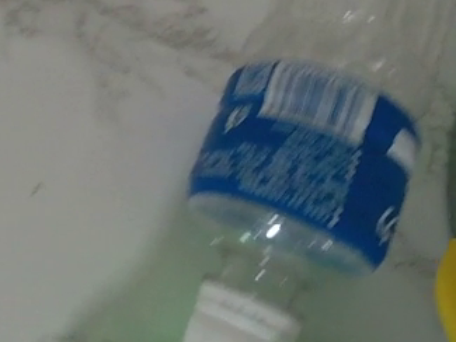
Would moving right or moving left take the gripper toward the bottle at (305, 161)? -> Right
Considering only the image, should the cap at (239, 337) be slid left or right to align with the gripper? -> Left
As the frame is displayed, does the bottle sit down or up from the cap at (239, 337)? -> Up
